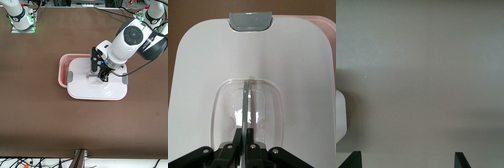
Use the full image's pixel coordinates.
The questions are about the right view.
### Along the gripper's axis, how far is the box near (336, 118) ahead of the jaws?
Around 335 mm to go.

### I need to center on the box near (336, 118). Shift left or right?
Left, judging by the image.

